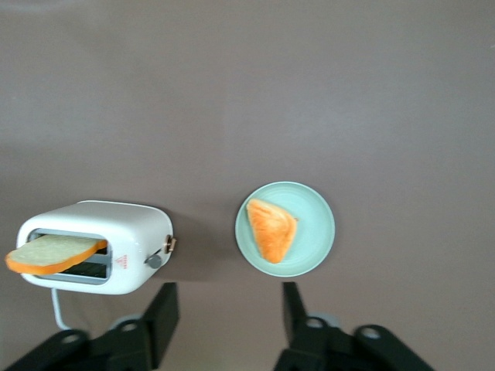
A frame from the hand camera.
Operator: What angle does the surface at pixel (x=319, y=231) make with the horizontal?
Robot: 11 degrees
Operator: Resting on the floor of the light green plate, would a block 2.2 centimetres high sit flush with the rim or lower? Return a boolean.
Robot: false
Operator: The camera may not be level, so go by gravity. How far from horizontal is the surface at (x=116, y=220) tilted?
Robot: 85 degrees
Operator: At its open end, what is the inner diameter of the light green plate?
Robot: 18.9 centimetres
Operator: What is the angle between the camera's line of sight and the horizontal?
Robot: 83 degrees
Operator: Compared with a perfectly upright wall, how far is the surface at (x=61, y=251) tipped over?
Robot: 8 degrees
